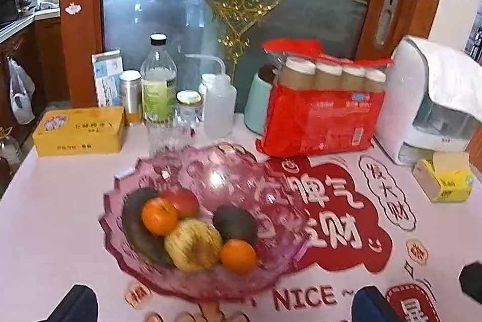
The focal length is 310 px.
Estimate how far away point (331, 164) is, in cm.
62.1
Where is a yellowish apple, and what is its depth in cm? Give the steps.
Location: (194, 244)
Endpoints: (176, 267), (213, 227)
Apparent size = sqrt((213 - 176)^2 + (267 - 227)^2) = 54 px
Real size ≈ 6.7 cm
Distance from the camera = focal length * real size / apparent size = 310 * 6.7 / 54 = 38.5 cm
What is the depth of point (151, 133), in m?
0.575
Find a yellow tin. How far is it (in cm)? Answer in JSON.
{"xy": [80, 130], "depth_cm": 54.2}
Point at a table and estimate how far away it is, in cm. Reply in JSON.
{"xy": [61, 263], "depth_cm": 39.5}
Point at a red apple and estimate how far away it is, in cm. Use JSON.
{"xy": [181, 201], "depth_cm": 41.8}
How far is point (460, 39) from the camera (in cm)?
57.3
